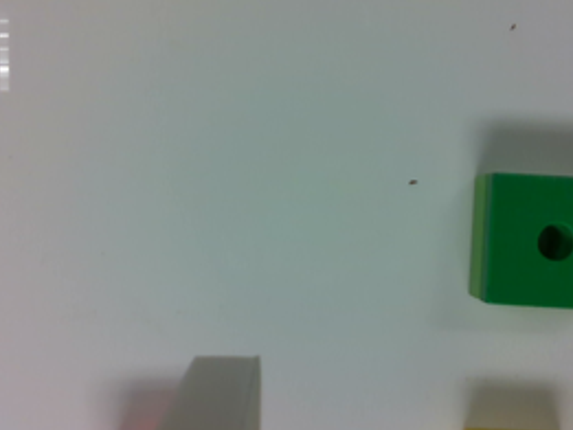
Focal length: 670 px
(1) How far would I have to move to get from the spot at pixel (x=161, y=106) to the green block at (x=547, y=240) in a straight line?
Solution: 19.6cm
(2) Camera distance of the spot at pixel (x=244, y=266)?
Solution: 33.2cm
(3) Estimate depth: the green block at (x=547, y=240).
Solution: 31.8cm
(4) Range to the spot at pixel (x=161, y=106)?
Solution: 33.0cm
